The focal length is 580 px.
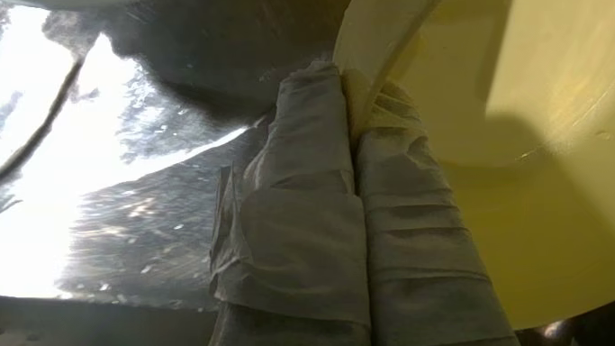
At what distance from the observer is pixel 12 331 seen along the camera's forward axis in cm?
24.0

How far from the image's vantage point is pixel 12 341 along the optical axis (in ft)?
0.78

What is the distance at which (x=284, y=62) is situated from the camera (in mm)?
241

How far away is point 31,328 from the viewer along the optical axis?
9.60 inches

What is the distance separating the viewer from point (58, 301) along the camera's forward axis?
0.848 feet

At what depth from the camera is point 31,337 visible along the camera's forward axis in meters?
0.24

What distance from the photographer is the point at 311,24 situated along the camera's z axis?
23.6 centimetres

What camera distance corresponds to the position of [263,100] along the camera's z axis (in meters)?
0.25

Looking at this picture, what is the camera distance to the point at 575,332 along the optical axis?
0.34 metres
